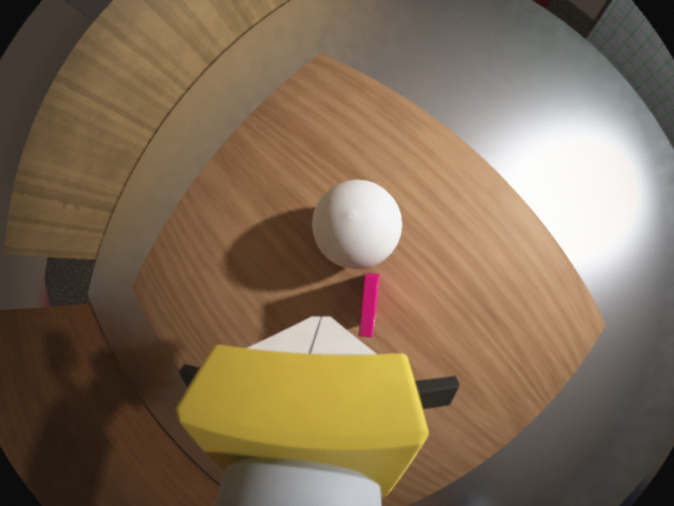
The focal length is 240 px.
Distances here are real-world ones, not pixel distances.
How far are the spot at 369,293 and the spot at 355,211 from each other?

0.055 metres

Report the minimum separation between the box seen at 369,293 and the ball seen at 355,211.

0.005 metres

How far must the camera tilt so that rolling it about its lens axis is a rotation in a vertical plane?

79°

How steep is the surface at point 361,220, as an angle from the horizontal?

12°

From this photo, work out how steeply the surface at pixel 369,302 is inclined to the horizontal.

0°

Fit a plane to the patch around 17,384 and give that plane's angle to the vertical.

0°

